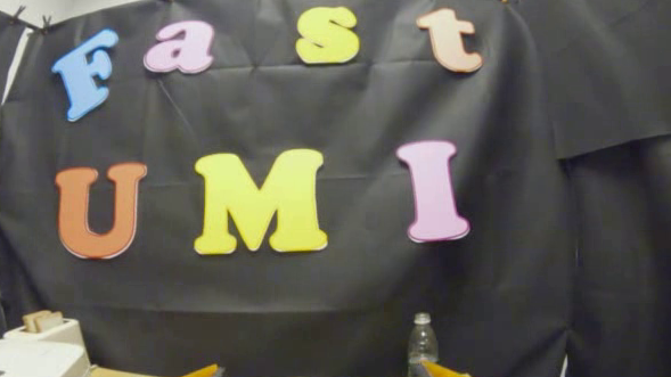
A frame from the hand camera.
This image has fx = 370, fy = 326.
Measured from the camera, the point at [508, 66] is 110.8 centimeters away.
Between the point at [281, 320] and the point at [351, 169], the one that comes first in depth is the point at [281, 320].
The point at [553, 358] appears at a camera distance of 88.9 centimeters.
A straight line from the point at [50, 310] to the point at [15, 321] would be 20.9 centimeters long.
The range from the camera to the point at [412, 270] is 93.0 centimeters.
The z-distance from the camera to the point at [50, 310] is 80.1 centimeters.
